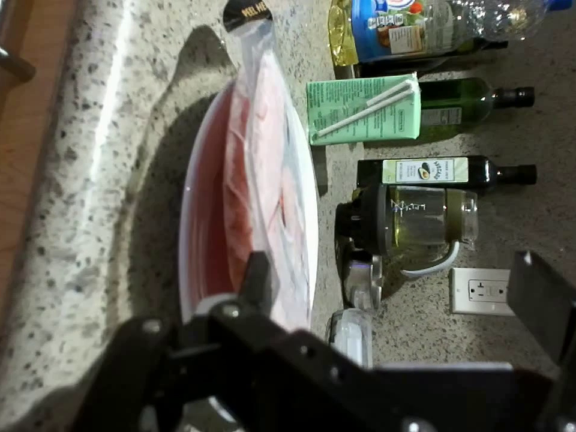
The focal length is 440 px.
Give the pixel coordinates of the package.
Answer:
[262, 156]

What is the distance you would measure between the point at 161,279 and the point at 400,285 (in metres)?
0.57

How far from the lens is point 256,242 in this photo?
0.18 m

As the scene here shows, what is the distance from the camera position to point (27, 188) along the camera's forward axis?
0.23 metres

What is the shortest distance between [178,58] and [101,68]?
0.171 feet

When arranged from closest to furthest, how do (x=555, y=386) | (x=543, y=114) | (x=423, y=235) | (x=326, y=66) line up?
(x=555, y=386) < (x=326, y=66) < (x=423, y=235) < (x=543, y=114)

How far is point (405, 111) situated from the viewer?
1.404 ft

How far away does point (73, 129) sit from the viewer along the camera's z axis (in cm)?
18.0

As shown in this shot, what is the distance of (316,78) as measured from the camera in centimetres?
49.2

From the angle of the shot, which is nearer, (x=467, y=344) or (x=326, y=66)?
(x=326, y=66)

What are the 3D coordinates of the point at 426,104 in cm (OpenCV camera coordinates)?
(23.3, -18.8, 73.3)

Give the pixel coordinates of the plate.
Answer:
(309, 174)

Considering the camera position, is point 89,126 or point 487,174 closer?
point 89,126

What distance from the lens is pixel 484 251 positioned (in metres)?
0.69

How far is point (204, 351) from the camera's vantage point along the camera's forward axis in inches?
4.42

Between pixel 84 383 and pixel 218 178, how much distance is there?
3.76 inches

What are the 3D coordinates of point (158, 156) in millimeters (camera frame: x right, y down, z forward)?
(-62, -29, 215)

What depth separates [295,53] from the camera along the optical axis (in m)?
0.42

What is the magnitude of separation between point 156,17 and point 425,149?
637 mm
